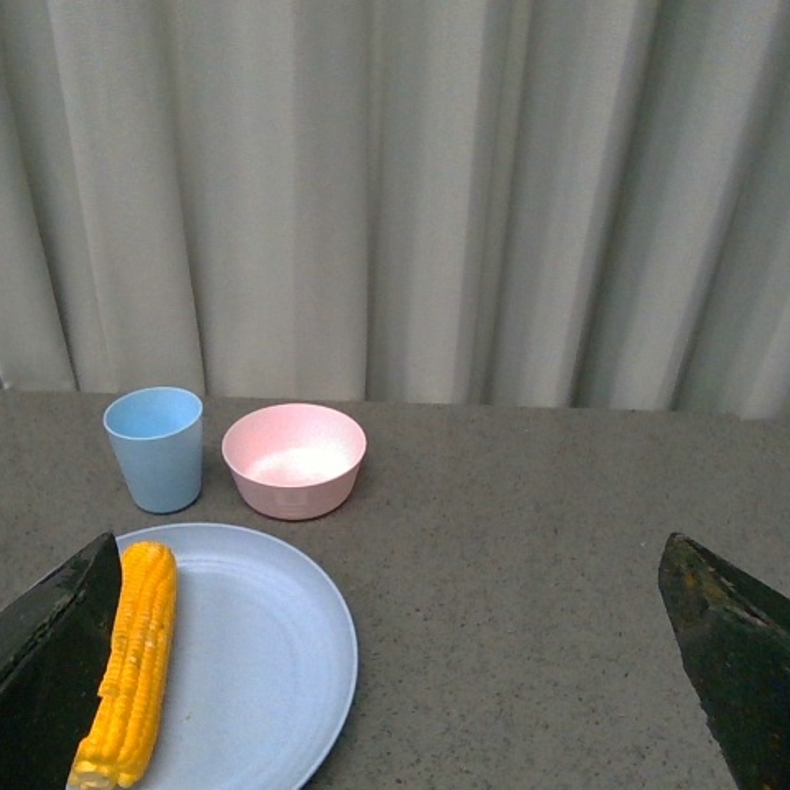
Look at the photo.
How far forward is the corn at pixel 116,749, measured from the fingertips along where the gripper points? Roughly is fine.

That'd be 5 inches.

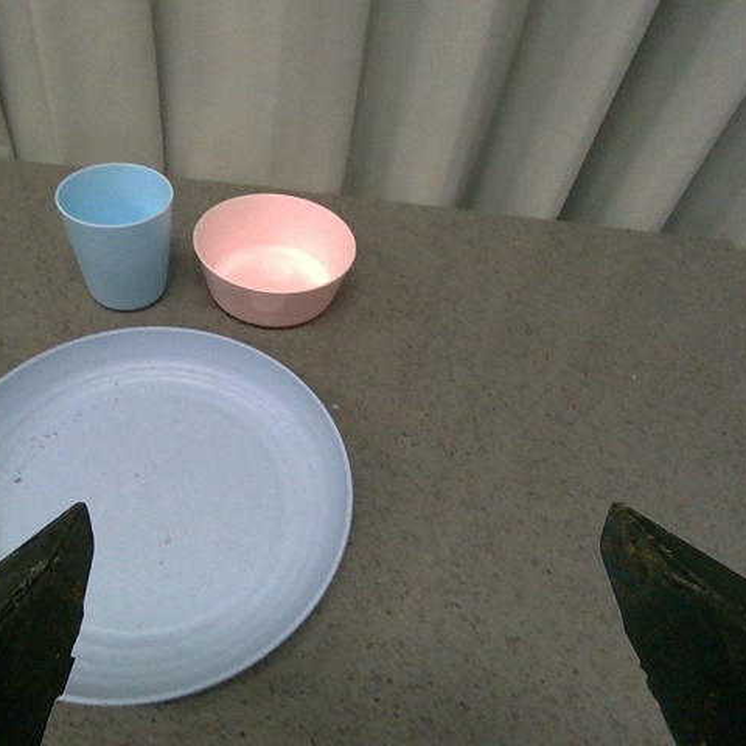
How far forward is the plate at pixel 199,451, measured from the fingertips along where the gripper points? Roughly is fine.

That'd be 9 inches.

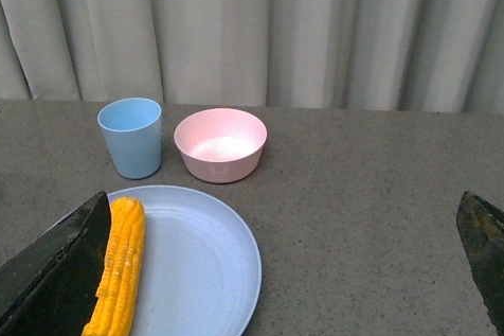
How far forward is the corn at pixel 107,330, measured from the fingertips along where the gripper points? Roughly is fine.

That'd be 5 inches.

